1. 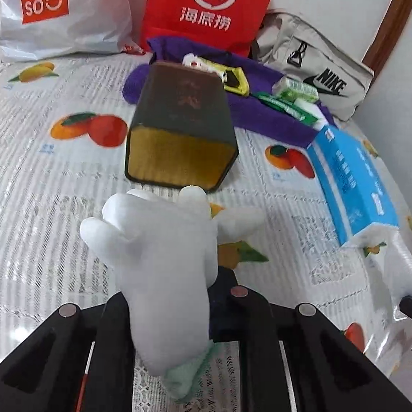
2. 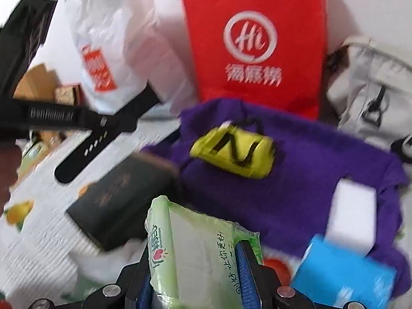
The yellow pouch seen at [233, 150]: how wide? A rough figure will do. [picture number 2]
109 millimeters.

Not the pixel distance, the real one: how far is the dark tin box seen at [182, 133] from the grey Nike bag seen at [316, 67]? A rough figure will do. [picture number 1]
428 millimeters.

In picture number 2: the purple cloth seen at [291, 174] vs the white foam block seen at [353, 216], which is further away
The purple cloth.

